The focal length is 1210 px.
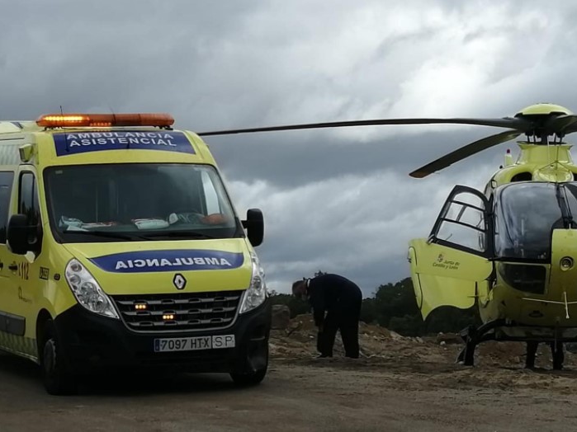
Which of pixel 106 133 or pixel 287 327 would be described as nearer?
pixel 106 133

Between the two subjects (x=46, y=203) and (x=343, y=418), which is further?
(x=46, y=203)

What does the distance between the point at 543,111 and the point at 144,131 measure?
6.41m

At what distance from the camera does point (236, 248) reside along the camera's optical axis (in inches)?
444

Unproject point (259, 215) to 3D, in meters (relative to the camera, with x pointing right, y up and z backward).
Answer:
(-0.29, 0.00, -12.12)

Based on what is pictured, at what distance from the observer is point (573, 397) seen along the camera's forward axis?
35.7ft

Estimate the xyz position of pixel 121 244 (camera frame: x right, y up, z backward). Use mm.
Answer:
(-1520, -260, -11026)

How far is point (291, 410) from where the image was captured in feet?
32.4

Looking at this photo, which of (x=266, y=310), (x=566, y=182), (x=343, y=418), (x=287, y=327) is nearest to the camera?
(x=343, y=418)

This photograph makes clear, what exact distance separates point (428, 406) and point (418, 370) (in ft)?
11.8

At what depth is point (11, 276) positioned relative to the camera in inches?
483

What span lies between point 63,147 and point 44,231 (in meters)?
1.02

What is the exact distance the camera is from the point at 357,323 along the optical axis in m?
17.3

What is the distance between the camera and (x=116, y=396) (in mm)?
11042

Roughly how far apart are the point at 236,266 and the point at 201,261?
339 millimetres

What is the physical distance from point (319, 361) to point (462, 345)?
916cm

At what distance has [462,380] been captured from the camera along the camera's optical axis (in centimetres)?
1237

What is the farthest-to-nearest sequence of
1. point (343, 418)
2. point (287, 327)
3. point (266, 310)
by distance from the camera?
point (287, 327), point (266, 310), point (343, 418)

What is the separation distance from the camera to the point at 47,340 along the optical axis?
37.0 feet

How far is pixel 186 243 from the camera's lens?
11.2 meters

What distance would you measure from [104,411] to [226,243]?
2147 millimetres

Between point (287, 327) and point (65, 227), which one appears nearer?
point (65, 227)

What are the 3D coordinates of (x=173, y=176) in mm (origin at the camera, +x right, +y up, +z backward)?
(-1132, 387, -11930)
